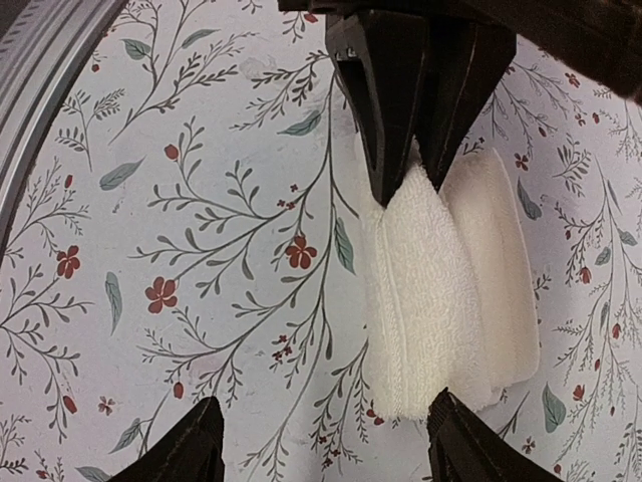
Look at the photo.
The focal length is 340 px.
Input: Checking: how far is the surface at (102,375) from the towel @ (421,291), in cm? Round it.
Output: 16cm
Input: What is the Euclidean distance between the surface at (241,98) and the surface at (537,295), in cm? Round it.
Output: 21cm
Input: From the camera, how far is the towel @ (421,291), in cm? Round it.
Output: 12cm
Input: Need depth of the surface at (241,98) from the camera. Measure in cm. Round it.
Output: 18cm
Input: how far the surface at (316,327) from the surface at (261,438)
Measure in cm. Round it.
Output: 6cm
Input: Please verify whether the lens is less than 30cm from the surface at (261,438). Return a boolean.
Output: true
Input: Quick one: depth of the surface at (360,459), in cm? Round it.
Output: 15cm
